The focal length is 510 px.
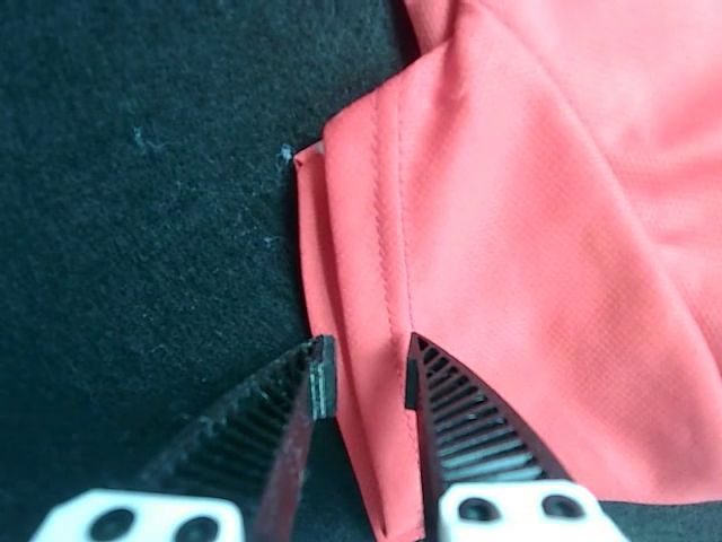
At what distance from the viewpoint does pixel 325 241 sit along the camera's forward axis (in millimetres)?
128

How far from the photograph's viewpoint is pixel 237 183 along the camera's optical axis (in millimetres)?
126

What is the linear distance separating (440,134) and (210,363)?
84 millimetres

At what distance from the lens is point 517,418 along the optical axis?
3.74 inches

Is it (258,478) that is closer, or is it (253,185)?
(258,478)

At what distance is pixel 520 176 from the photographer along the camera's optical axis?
4.71 inches

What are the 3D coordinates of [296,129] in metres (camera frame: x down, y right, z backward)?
(-0.035, -0.019, -0.124)

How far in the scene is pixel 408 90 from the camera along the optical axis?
115 mm

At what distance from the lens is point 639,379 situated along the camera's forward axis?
0.426 ft

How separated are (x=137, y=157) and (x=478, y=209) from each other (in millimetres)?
83

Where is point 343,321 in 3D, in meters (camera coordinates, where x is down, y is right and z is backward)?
(0.012, -0.008, -0.128)

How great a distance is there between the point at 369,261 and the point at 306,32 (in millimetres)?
55

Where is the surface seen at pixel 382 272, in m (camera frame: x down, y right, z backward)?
(0.000, 0.002, -0.120)

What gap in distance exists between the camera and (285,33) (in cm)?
11.8

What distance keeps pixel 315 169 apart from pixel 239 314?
1.71 inches

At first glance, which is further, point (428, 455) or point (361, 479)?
point (361, 479)

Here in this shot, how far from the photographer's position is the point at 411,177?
0.116m

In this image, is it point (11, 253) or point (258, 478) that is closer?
point (258, 478)

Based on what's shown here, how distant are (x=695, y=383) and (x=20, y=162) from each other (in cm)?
17.2

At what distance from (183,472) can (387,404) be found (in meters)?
0.058

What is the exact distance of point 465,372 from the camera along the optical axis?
108 mm
